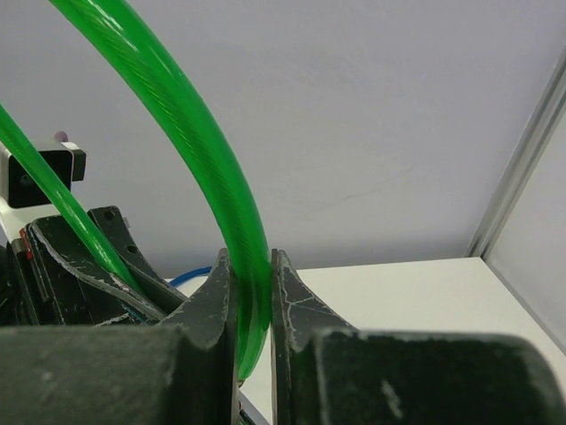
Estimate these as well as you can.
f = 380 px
What is the distance between the camera and the surface at 561,351? Answer in metres. Format: JSON
Answer: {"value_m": 0.653}
What is the distance between the camera and the surface at 344,220? Answer in metres. Format: JSON
Answer: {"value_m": 0.743}
What is the distance between the camera and the surface at 496,32? Answer in metres. Format: JSON
Answer: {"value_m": 0.575}
What is the distance between the camera and the surface at 304,157? Answer in metres. Format: JSON
Answer: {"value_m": 0.644}
What is the distance between the camera and the surface at 374,210? Answer in metres. Format: JSON
Answer: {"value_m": 0.740}
What is the distance between the camera and the surface at 531,287? Answer in metres. Format: JSON
Answer: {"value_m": 0.727}
the depth at the surface at 358,262? Answer in metres. Format: JSON
Answer: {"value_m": 0.817}
Measure the surface at 304,157 to the surface at 344,220, straight line. Answer in metres. Format: JSON
Answer: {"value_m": 0.168}
